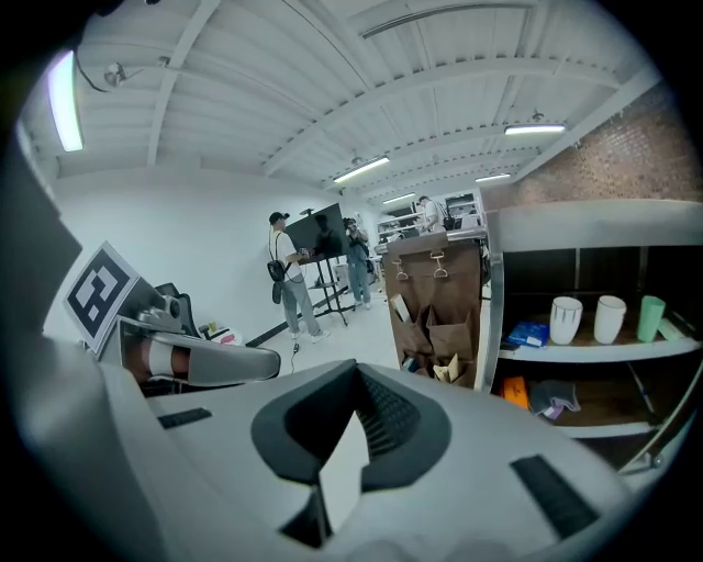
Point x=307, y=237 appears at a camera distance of 239 cm.
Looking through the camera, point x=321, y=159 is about 269 cm away.
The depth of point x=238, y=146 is 171 cm.
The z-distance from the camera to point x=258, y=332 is 223 cm.
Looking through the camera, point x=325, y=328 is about 234 cm away.
